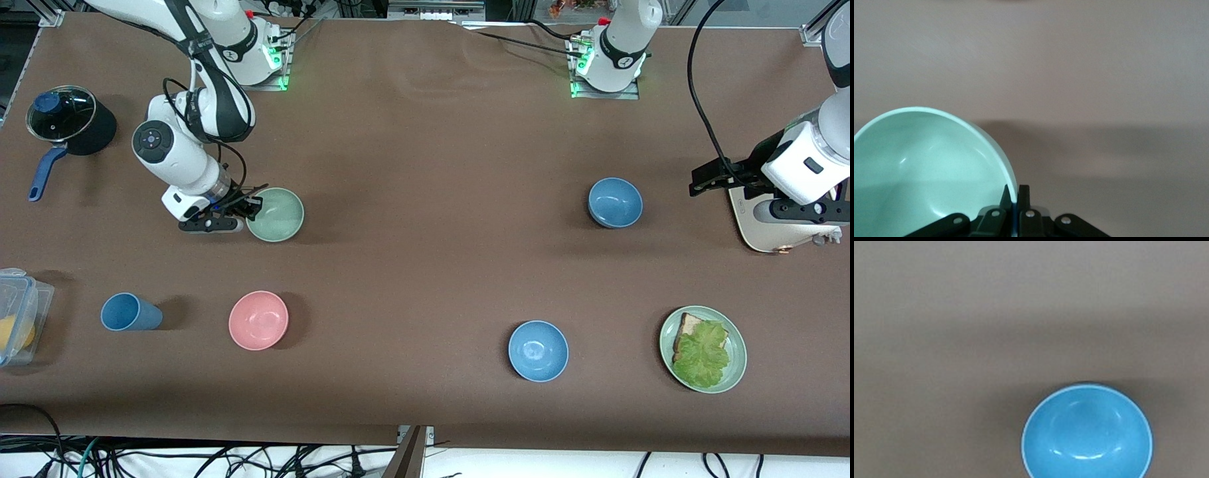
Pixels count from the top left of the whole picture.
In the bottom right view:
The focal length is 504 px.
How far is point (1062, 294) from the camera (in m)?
0.54
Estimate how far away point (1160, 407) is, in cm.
56.5
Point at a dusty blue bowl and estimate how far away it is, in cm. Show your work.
Pixel: (1086, 444)
Edge pixels: (1021, 444), (1152, 444)
Span in the image = 1152 - 1021 = 131 px
Real span ≈ 13.5 cm
Depth = focal length × real span / span in the image = 504 × 13.5 / 131 = 51.9 cm
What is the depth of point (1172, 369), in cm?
55.6
